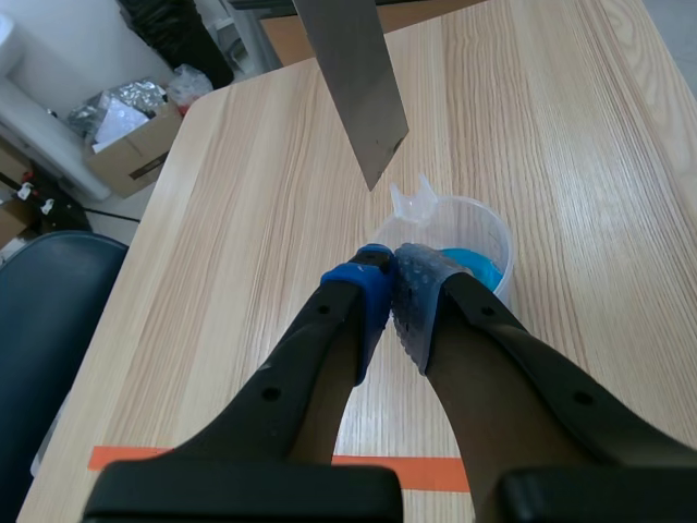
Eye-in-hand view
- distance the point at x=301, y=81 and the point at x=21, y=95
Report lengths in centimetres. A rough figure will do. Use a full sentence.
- The actual distance between the point at x=301, y=81 and the point at x=21, y=95 is close to 193 centimetres.
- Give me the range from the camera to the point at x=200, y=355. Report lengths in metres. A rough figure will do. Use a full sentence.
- In camera coordinates, the point at x=200, y=355 has a depth of 0.40 metres.
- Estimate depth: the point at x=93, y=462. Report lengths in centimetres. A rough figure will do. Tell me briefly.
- The point at x=93, y=462 sits 37 centimetres from the camera.
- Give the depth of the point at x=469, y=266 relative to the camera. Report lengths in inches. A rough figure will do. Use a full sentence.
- The camera sees the point at x=469, y=266 at a depth of 12 inches.
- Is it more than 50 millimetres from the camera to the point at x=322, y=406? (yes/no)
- yes
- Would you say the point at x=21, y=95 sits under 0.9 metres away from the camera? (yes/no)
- no
